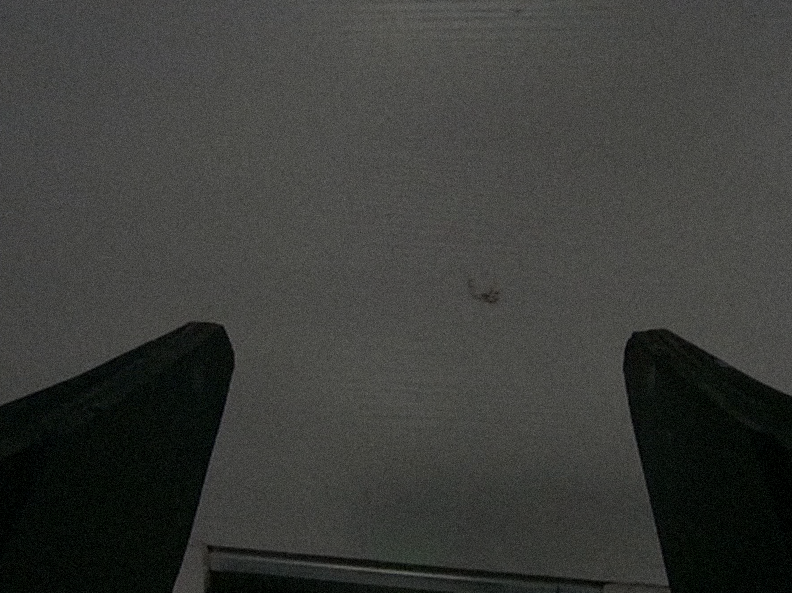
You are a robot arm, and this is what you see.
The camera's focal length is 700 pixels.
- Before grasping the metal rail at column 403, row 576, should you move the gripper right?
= Nope
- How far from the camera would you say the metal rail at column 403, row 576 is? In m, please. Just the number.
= 0.35
